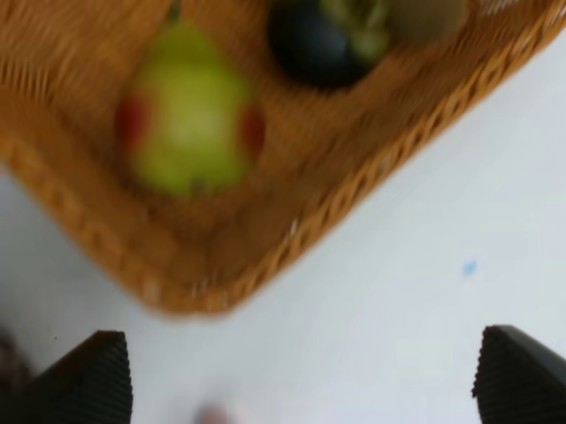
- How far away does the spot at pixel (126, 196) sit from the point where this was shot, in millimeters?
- 261 mm
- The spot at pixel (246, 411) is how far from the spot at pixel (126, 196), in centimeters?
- 13.4 cm
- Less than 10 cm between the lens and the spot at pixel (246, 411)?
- No
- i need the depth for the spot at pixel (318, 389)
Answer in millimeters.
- 303 mm
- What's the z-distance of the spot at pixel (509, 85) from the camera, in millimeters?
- 326 mm
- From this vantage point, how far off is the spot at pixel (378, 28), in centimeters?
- 25.5 cm
